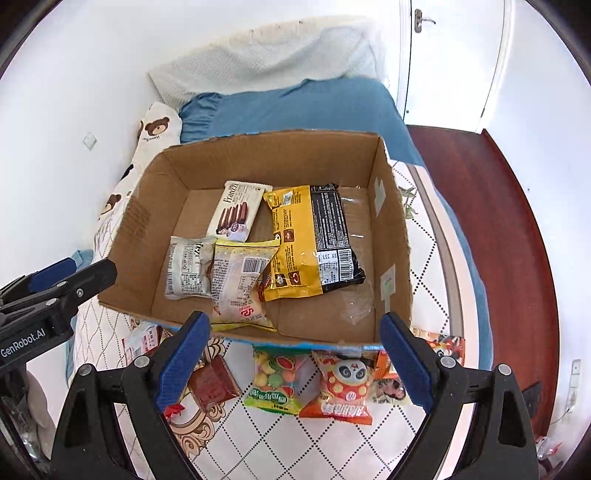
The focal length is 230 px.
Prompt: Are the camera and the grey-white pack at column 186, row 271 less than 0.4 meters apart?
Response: Yep.

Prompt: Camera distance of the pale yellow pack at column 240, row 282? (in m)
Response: Roughly 0.251 meters.

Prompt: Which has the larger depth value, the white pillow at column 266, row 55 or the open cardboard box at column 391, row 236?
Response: The white pillow.

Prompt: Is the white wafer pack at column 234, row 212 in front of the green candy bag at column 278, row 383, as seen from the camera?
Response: Nope.

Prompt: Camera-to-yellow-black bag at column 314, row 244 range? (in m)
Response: Roughly 0.269 meters.

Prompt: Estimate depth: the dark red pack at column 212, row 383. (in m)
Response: Roughly 0.254 meters.

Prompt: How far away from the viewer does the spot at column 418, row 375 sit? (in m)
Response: Roughly 0.065 meters.

